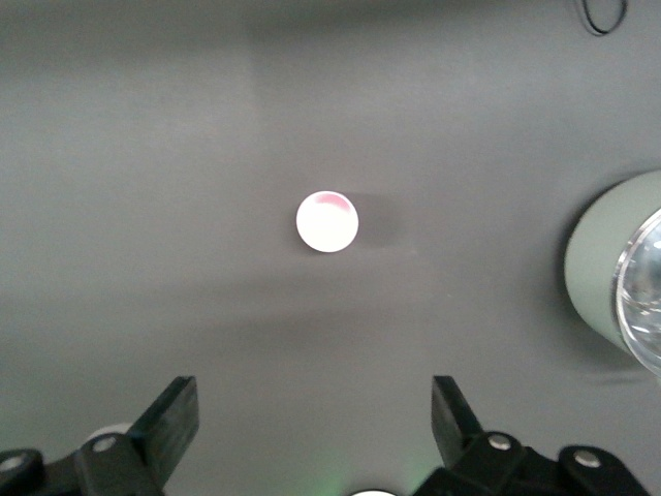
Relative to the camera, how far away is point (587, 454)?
0.314 ft

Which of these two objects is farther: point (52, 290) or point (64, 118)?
point (52, 290)

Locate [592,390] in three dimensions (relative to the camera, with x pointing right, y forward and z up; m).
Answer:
(0.404, 0.618, -0.219)

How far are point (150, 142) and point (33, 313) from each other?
1.184 ft

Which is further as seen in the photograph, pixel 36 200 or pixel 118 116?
pixel 36 200

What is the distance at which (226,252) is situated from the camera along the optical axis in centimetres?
60.8

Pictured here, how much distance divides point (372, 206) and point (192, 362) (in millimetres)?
389

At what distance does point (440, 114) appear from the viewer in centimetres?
54.0

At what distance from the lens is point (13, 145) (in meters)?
0.593

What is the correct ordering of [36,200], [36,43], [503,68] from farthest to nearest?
1. [36,200]
2. [36,43]
3. [503,68]

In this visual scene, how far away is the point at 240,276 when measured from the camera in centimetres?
61.6

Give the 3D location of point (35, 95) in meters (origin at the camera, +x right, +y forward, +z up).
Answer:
(-0.431, 0.573, 0.223)

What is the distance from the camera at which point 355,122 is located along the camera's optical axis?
55.0 centimetres

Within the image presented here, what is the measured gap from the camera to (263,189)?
0.582 meters

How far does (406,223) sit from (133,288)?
0.439 meters

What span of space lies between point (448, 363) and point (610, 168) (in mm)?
360

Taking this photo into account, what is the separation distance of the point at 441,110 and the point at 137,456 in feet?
1.756

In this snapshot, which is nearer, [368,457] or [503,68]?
[503,68]

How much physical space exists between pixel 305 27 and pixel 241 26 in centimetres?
8.7

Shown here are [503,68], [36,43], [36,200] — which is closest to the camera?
[503,68]

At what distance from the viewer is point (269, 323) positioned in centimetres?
63.1

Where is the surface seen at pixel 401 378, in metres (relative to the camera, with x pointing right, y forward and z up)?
(0.109, 0.637, -0.206)

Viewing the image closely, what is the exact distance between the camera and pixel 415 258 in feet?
1.934
